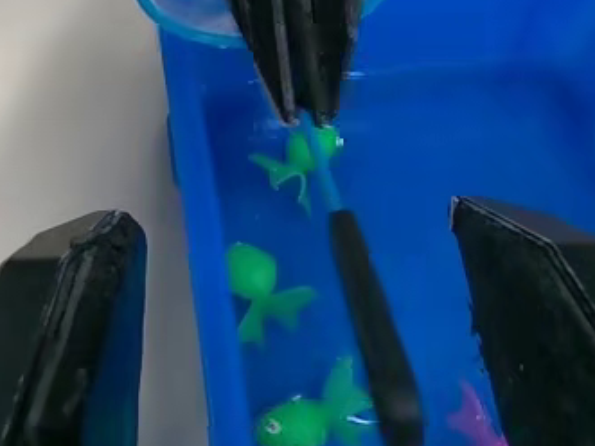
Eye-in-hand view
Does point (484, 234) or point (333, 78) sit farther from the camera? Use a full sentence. Measured from the camera, the farther of point (484, 234) and point (333, 78) is point (333, 78).
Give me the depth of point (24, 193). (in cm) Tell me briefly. Along the camera's viewing axis, point (24, 193) is 27.2 centimeters out.
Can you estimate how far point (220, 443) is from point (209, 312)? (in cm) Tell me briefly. The distance separating point (209, 312) and point (220, 443) is roughly 3.4 centimeters.
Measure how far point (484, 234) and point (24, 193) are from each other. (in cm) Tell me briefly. Point (484, 234) and point (24, 193) sit about 22.4 centimeters from each other.
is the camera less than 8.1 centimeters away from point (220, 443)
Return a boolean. False
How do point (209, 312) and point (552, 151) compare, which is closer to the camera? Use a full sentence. When point (209, 312) and point (552, 151) are compared by distance to the camera, the closer is point (209, 312).
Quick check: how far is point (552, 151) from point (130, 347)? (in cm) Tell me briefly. The straight-line distance between point (552, 151) and point (130, 347) is 25.8 centimeters.
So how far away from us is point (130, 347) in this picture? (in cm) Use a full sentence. Judging by eye, point (130, 347) is 8.1 centimeters from the camera.
